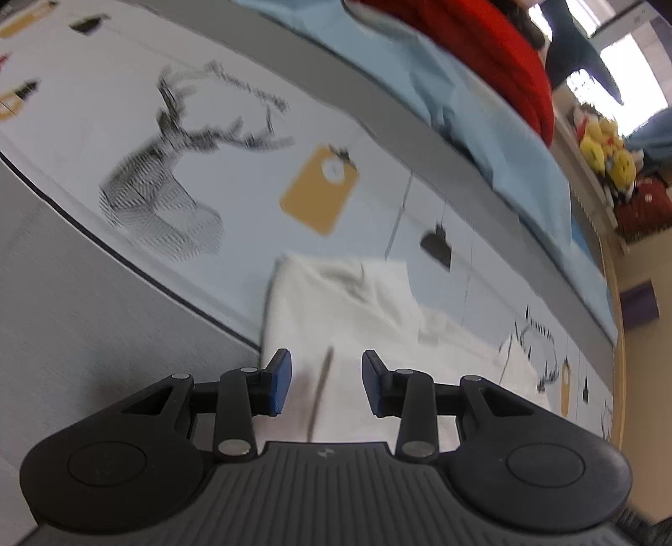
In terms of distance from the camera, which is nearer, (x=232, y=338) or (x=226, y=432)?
(x=226, y=432)

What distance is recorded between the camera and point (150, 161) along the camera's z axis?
238 mm

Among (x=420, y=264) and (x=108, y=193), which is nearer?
(x=108, y=193)

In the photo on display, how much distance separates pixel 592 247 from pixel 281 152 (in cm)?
126.5

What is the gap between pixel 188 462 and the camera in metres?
0.052

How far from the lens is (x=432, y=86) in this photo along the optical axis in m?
0.471

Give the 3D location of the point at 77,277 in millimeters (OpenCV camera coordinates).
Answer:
(-194, -3, 182)

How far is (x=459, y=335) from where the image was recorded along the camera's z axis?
357mm

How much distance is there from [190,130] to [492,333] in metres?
0.452

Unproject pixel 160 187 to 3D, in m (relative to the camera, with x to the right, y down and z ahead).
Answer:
(-0.148, -0.082, 0.237)

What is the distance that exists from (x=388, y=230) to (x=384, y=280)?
0.250 ft

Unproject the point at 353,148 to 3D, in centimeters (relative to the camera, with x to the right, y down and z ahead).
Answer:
(3.0, -16.7, 37.0)

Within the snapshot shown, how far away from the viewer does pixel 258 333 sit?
0.243 metres

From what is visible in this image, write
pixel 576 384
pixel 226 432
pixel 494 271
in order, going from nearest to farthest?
pixel 226 432
pixel 494 271
pixel 576 384

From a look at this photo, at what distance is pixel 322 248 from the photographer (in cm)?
29.9

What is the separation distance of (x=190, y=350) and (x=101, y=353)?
2.78 inches

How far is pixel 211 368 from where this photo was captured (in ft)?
0.710

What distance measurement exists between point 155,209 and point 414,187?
0.326m

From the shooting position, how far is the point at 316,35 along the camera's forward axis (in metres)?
0.425

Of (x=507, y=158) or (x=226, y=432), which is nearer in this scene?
(x=226, y=432)

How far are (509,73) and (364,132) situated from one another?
1.174 ft

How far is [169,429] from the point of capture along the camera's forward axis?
0.061m

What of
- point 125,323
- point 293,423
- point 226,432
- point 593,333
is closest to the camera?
point 226,432
